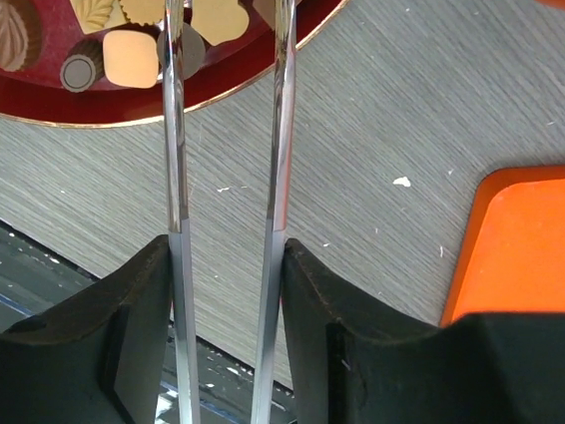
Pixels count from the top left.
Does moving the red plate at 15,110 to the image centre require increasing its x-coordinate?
yes
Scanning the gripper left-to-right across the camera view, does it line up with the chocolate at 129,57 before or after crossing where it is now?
before
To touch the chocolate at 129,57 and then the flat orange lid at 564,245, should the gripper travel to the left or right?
right
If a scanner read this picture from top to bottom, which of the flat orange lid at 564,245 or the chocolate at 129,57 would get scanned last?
the flat orange lid
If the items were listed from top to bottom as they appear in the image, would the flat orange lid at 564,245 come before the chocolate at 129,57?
no
